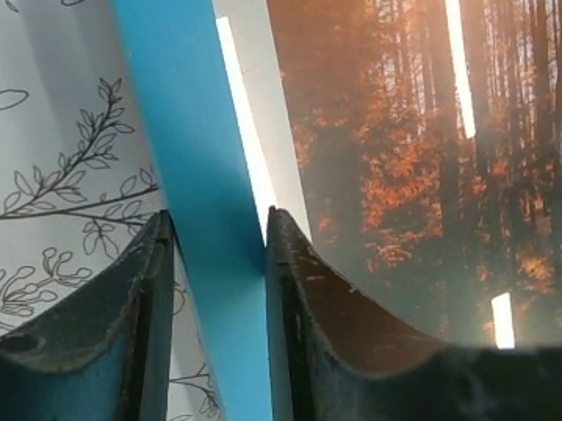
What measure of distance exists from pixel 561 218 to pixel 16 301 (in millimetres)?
168

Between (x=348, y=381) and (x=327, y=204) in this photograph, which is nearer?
(x=348, y=381)

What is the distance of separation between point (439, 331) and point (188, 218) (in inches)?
4.18

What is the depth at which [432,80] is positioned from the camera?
0.173 metres

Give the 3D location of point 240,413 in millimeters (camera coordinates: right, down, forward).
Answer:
(-11, 53, 167)

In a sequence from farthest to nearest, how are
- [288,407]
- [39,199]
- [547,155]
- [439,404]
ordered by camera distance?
[547,155] → [39,199] → [288,407] → [439,404]

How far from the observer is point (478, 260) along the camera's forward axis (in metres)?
0.203

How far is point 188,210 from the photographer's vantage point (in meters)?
0.138

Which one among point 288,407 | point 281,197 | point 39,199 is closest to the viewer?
point 288,407

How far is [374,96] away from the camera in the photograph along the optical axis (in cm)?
16.8

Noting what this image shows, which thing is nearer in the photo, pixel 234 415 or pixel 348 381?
pixel 348 381

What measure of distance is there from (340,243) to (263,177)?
3.3 centimetres

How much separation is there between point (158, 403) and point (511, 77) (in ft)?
0.443

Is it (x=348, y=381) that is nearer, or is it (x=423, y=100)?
(x=348, y=381)

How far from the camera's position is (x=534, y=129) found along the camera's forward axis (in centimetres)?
19.1

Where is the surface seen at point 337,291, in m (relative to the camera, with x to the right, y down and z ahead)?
(0.008, 0.012, 0.097)

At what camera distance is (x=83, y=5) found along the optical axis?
13.7 cm

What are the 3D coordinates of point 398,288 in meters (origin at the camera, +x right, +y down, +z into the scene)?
(0.036, 0.024, 0.196)

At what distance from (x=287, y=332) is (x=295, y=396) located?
0.037ft

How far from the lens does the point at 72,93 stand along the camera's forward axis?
0.470 ft

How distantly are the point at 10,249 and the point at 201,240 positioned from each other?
51 mm

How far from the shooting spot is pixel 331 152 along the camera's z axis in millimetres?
171

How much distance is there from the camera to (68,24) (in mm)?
137
